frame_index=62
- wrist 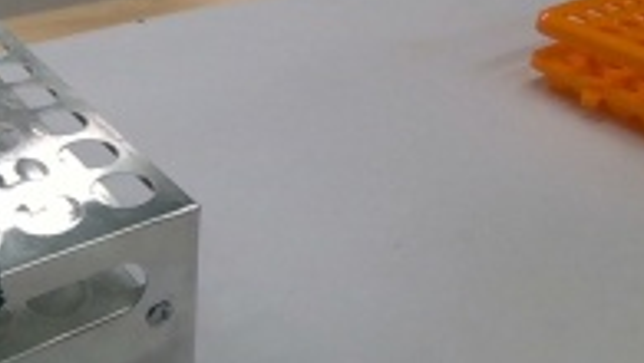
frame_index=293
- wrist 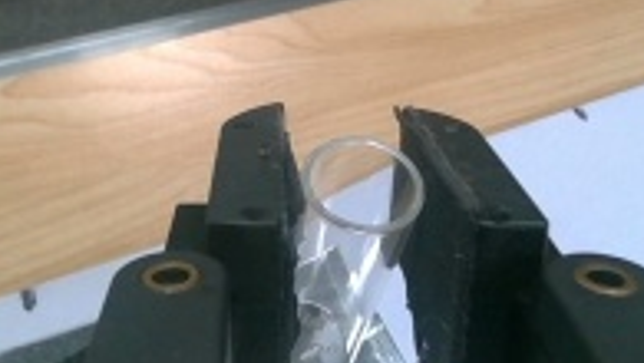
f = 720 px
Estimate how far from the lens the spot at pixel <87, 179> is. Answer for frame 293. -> Roughly 24.4 centimeters from the viewpoint.
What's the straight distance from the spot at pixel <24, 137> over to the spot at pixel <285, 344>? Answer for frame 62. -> It comes to 11.7 centimeters.
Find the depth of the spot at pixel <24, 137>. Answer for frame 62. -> I'd estimate 22.9 centimeters.
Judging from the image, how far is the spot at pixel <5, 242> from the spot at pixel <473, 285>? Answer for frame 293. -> Estimated: 18.7 centimeters.
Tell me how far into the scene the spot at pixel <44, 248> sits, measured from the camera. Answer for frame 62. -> Around 18.6 centimeters.
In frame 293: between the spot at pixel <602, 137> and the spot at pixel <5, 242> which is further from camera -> The spot at pixel <602, 137>, by depth.
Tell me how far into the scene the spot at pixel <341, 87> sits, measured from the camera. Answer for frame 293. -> 28.7 centimeters or so.
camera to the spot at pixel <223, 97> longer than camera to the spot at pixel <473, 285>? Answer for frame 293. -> yes
